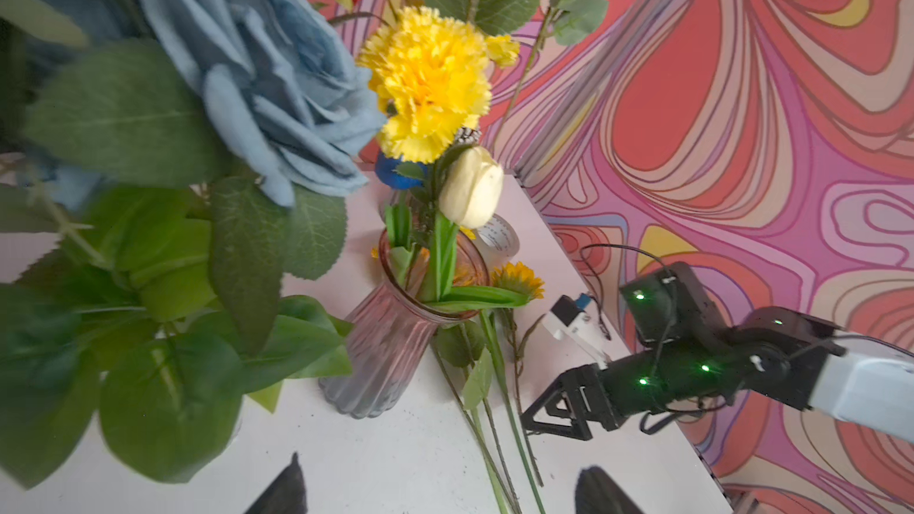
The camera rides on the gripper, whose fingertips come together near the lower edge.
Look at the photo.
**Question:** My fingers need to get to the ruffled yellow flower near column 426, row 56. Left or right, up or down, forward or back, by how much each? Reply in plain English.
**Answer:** To get to the ruffled yellow flower near column 426, row 56: 5 millimetres left, 87 millimetres up and 135 millimetres forward.

